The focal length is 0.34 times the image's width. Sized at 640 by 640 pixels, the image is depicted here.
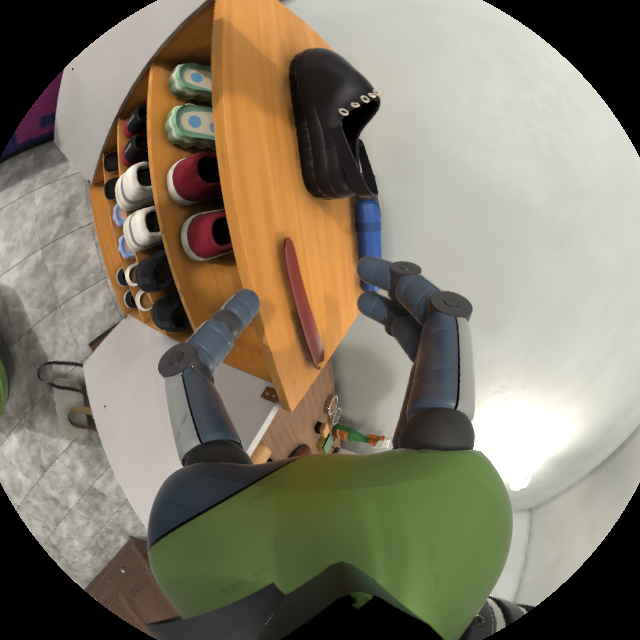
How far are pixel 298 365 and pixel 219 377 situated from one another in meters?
0.15

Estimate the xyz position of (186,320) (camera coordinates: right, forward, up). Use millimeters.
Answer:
(-314, 443, -1)

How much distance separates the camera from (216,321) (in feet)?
0.31

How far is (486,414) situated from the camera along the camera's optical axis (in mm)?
527

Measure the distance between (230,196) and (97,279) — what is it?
3.189 ft

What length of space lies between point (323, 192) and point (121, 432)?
1.788 feet

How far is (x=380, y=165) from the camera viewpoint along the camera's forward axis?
0.36 metres

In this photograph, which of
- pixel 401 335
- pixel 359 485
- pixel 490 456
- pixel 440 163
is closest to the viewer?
pixel 359 485

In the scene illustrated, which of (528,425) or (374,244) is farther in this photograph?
(528,425)

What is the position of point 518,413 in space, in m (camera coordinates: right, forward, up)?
(0.668, 0.460, -0.315)

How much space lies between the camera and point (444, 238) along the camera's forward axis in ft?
1.25

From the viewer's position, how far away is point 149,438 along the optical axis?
0.810 feet

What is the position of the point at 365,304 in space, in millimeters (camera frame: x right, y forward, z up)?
(26, 123, 9)

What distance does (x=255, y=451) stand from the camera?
1.136 feet

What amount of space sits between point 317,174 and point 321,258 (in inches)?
4.62

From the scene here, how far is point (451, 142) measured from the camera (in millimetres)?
266

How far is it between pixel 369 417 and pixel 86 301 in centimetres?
129.8

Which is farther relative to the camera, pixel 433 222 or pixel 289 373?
pixel 433 222

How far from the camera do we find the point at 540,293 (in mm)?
309

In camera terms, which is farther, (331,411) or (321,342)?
(331,411)

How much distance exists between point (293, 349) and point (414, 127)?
0.48m

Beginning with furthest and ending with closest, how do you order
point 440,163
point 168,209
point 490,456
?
point 490,456, point 440,163, point 168,209

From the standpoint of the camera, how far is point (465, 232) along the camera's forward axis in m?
0.35
